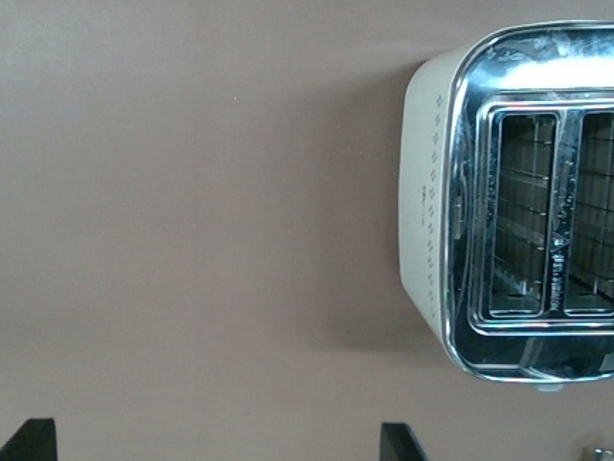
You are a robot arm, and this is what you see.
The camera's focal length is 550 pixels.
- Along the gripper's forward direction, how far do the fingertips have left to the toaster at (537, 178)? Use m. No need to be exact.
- About 0.24 m.
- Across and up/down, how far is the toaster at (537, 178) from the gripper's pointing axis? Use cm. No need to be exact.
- It's 21 cm to the right and 7 cm up.
